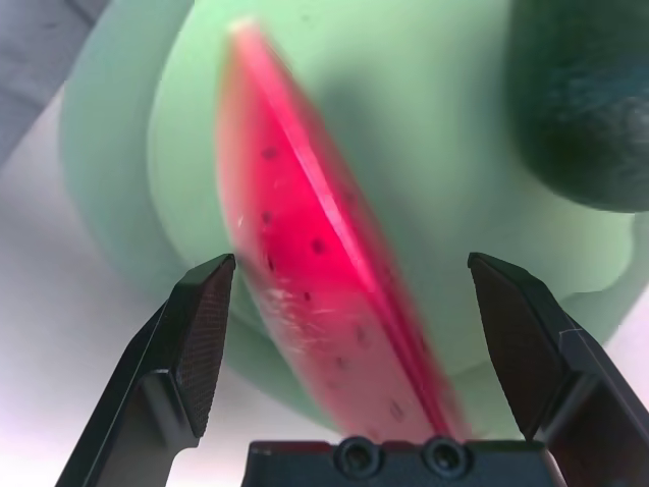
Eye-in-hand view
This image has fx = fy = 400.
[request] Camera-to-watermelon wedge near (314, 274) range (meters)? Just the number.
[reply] 0.100
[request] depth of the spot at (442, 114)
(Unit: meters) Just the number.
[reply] 0.144
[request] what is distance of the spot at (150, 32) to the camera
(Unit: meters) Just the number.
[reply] 0.135
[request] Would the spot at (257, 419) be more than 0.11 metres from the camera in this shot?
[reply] yes
